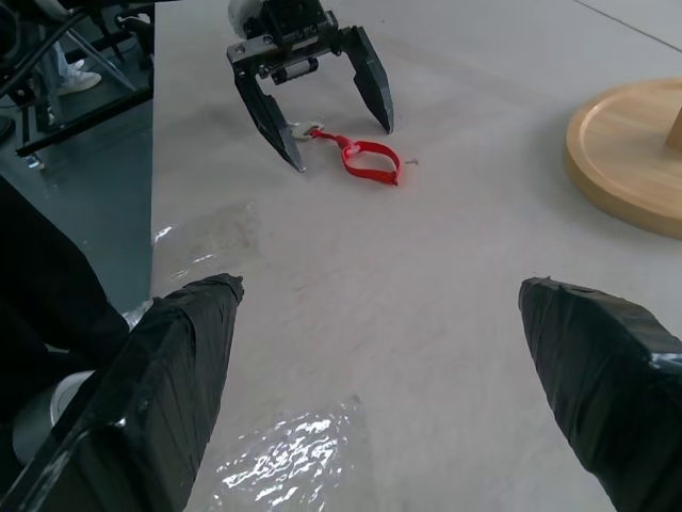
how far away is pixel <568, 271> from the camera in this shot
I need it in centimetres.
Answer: 20.1
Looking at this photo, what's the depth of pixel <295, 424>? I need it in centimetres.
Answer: 18.7
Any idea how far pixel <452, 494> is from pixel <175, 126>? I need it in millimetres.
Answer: 326
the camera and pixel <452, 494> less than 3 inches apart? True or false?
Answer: False
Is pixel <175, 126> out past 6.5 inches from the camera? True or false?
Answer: True
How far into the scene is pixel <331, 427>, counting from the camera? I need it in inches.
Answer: 7.2
